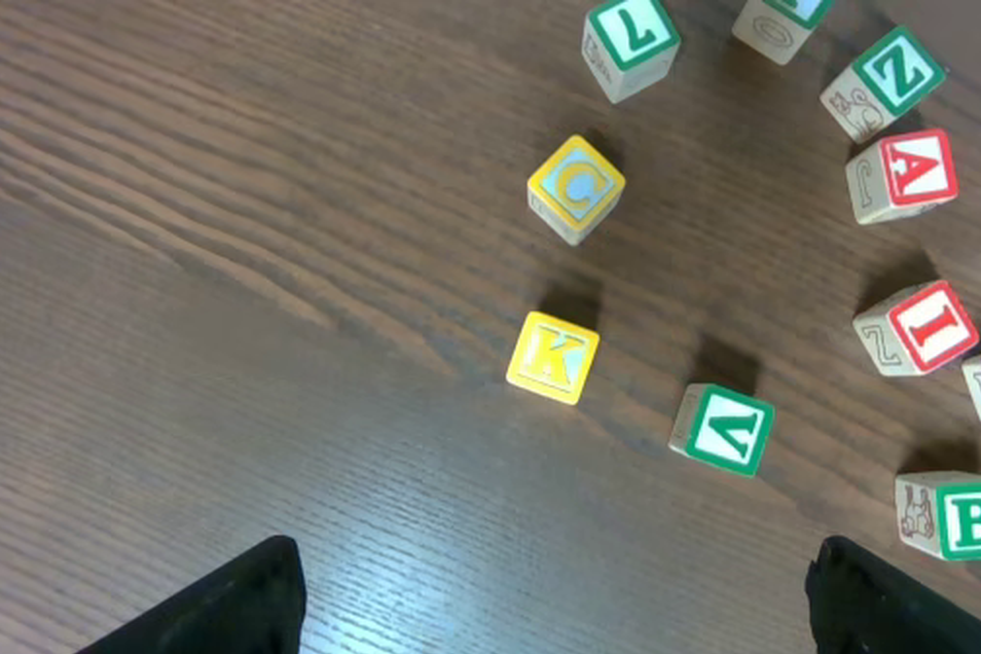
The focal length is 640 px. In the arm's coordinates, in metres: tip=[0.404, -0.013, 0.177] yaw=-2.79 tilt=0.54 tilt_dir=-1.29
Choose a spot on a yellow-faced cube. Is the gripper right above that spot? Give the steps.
Yellow-faced cube: pixel (553, 357)
Where the gripper would land: (530, 460)
Error right in the image: about 0.007 m
Error up in the image: about 0.043 m
Image right, in the arm's axes = (cos(yaw), sin(yaw)) = (cos(-2.79), sin(-2.79)) = (-0.939, -0.344)
Image up, in the arm's axes = (-sin(yaw), cos(yaw)) = (0.344, -0.939)
Move = error right * image right + error up * image up = 0.007 * (-0.939, -0.344) + 0.043 * (0.344, -0.939) = (0.008, -0.043) m
Goal = tip + move = (0.404, -0.013) + (0.008, -0.043) = (0.412, -0.056) m
Distance to move = sqrt(0.008^2 + (-0.043)^2) = 0.044 m
Lined up (within 0.02 m)? 0.044 >= 0.02, so no
